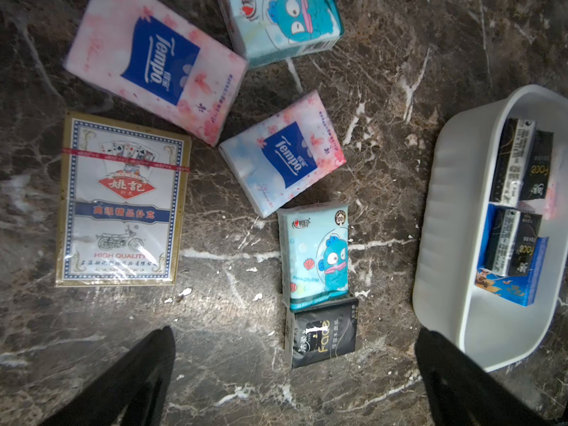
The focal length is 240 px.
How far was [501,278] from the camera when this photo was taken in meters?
0.261

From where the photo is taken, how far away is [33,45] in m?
0.134

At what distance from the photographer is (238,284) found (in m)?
0.192

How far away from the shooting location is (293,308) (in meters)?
0.182

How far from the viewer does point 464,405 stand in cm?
7.2

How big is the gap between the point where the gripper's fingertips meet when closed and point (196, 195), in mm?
117

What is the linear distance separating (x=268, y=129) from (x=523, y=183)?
0.803 ft

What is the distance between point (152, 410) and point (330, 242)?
12.9 cm

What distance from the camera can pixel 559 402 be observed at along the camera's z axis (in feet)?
1.487

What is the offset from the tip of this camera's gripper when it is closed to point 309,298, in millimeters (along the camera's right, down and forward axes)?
(13, 12, 86)

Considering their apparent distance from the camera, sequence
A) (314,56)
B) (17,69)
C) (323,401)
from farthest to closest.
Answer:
(323,401) > (314,56) > (17,69)

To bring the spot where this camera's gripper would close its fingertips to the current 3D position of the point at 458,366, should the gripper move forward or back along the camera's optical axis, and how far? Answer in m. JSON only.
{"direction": "back", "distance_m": 0.022}

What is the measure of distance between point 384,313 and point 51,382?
26.8 cm

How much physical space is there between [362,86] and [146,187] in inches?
7.13

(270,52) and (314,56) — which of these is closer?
(270,52)

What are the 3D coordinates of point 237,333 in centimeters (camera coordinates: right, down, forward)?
(-3.6, 9.0, 19.8)

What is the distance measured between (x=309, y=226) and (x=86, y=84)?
15.4 cm

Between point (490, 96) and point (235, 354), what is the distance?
36.7 centimetres

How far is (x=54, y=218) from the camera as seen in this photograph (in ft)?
0.488

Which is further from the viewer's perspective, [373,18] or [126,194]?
[373,18]

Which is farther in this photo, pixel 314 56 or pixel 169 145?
pixel 314 56

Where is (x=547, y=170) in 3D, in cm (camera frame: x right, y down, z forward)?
(26.1, -3.9, 21.6)

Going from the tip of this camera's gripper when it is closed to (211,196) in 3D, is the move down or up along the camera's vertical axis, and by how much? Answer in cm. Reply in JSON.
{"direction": "up", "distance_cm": 6.0}

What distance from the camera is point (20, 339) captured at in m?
0.153

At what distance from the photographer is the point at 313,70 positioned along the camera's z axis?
0.184 m

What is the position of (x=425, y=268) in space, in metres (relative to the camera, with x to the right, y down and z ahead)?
(0.145, 0.053, 0.235)

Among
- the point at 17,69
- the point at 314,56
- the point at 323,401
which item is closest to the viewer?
the point at 17,69
